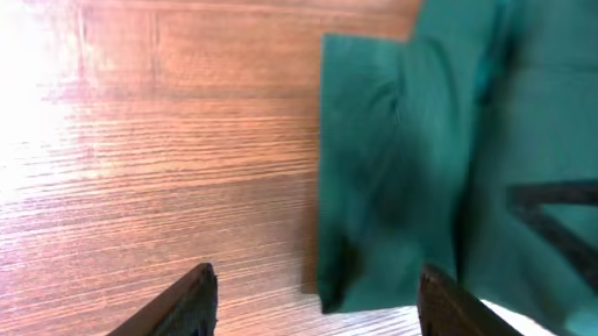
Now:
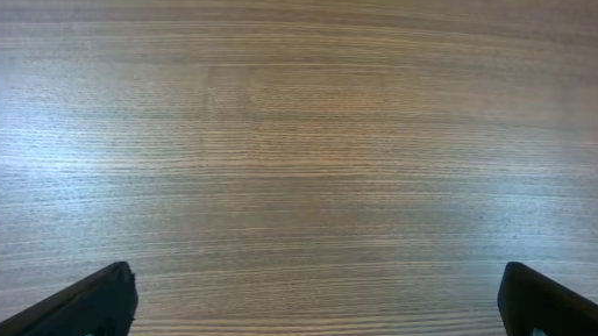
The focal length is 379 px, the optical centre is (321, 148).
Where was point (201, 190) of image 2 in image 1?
[93, 215]
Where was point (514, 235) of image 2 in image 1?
hidden
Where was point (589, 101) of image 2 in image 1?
hidden
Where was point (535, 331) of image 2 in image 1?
on the gripper
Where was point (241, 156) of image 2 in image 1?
[154, 158]
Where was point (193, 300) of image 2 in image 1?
out of view
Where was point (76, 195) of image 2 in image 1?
out of view
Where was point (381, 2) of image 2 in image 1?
out of view
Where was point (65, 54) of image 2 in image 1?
out of view
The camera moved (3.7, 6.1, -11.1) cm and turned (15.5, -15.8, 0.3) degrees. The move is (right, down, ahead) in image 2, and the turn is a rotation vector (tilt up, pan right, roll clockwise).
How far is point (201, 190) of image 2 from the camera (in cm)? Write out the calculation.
In image 1: (93, 215)
Lens distortion: small
With the camera's turn undone = (93, 215) rotated by (-15.5, 15.8, -0.3) degrees = (206, 315)
Disparity in y = 315 - 190 = 125 px
Pixels from centre = 315 - 148 = 167 px
Depth = (focal length * move down - pixels from centre * move ahead) / disparity = (379 * 6.1 - 167 * (-11.1)) / 125 = (2311.9 - (-1853.7)) / 125 = 4165.6 / 125 = 33.3 cm
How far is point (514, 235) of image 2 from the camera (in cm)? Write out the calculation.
In image 1: hidden, so can't triangulate
Depth ≈ 37.0 cm
